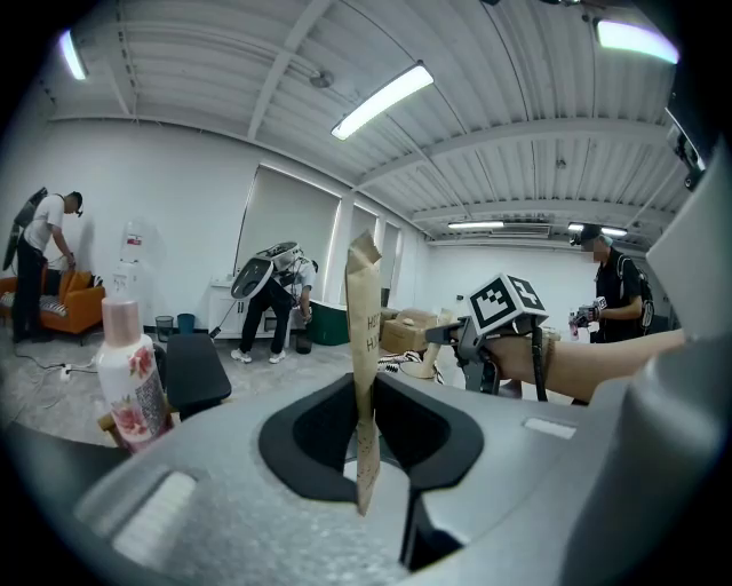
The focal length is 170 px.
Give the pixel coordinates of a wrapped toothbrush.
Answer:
[363,333]

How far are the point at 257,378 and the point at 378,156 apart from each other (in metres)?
3.234

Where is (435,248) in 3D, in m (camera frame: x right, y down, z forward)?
(2.106, -1.237, 4.870)

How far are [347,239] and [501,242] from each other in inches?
139.50

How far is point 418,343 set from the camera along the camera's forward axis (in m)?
2.508

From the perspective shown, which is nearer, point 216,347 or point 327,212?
point 216,347

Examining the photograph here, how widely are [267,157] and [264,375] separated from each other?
9.728 feet

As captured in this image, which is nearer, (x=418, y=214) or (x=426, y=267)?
(x=418, y=214)

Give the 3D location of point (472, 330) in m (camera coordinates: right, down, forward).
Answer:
(0.146, 0.054, 0.208)

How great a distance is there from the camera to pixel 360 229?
3537 mm

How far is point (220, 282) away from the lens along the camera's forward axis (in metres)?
1.612

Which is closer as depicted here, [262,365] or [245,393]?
[245,393]

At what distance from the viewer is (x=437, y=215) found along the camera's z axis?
3552 millimetres

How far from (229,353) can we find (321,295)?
5.963 ft

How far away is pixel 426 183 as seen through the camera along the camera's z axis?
272.9 centimetres

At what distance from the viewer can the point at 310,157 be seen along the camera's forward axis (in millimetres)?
2249

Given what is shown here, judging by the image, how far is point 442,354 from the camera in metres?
2.808

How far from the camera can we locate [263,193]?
7.265 ft
